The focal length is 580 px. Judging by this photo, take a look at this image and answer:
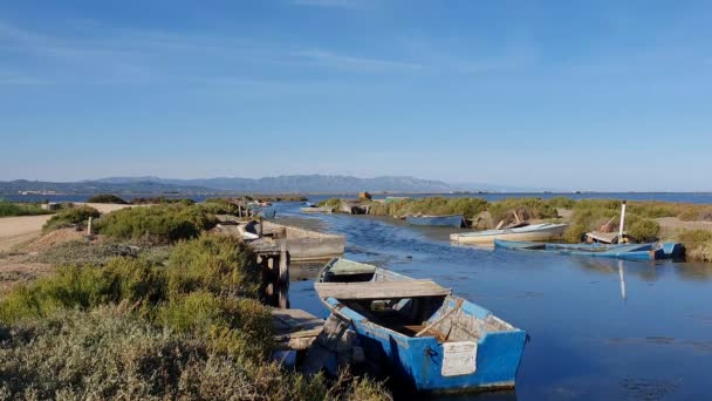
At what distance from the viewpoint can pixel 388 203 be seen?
6888 centimetres

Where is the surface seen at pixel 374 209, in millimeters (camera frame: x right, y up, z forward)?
(2137, -1034, 68438)

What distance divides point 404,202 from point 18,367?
6273 cm

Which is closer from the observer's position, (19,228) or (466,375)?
(466,375)

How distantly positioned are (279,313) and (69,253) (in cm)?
791

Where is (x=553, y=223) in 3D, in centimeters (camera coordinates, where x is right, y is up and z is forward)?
(1307, -151, 3850)

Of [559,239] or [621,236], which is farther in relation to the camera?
[559,239]

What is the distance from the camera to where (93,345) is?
209 inches

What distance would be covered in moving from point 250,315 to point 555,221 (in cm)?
3507

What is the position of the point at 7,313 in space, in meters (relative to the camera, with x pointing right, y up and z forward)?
(-4.33, -1.40, 7.22)

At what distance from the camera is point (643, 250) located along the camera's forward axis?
2497cm

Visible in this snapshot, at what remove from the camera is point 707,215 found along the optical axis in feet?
130

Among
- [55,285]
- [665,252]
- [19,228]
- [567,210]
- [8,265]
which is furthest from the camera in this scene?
[567,210]

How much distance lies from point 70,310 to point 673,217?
44.8 m

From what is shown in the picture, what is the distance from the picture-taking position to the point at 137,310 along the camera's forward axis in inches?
291

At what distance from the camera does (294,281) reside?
1941 centimetres

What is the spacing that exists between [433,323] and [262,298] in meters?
5.41

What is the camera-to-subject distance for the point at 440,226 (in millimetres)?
46219

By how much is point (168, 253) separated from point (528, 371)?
10.4m

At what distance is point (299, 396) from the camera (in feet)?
17.2

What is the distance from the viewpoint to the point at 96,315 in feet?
20.6

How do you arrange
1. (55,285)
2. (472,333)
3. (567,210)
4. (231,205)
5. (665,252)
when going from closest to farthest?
(55,285)
(472,333)
(665,252)
(567,210)
(231,205)

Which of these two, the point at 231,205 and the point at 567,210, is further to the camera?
the point at 231,205
